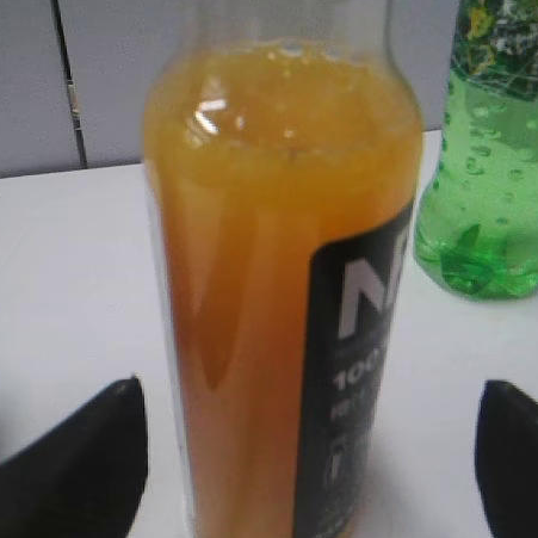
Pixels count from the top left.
In gripper-forward terms, how far away is the bottle located at (537, 63) from the tips (centimetres)? Tell me briefly.

About 11.1 cm.

How should I move, left or right, to get my gripper in line with the bottle located at (537, 63)? Answer in a sentence.

Pretty sure it's right.

